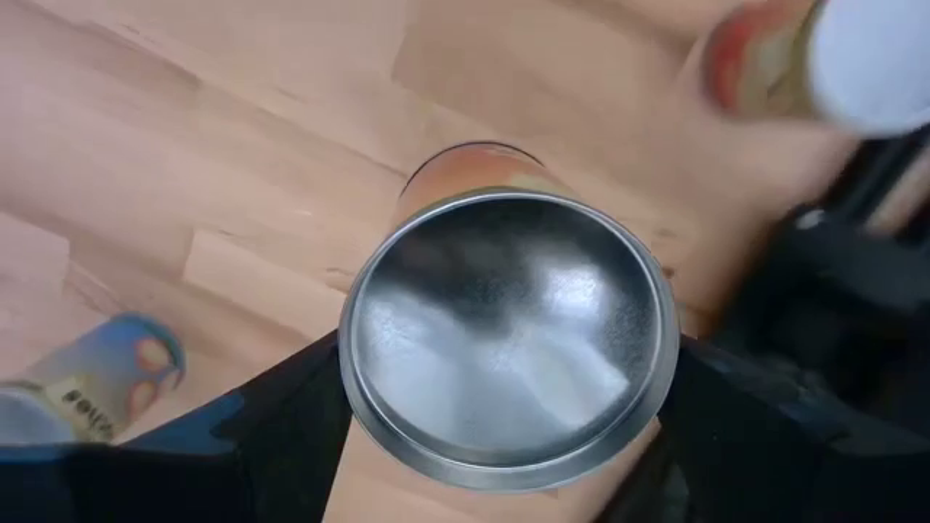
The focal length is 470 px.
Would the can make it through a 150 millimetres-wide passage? yep
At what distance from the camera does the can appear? 95 millimetres
